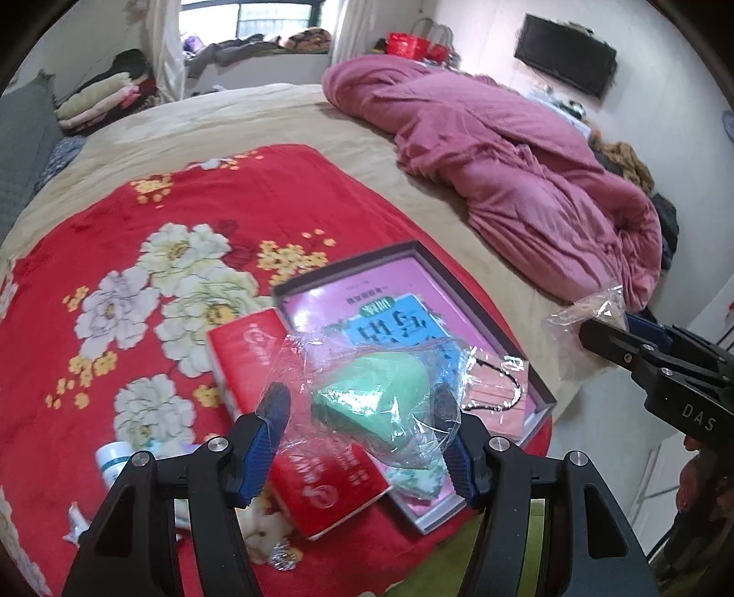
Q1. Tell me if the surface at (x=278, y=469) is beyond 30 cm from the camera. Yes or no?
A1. no

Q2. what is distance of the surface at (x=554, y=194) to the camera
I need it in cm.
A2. 41.9 cm

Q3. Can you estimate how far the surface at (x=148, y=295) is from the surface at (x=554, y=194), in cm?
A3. 70.4 cm

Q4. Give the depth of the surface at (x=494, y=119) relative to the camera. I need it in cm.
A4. 59.2 cm

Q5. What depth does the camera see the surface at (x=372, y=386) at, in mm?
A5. 94 mm

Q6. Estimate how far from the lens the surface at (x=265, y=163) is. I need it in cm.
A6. 52.5 cm

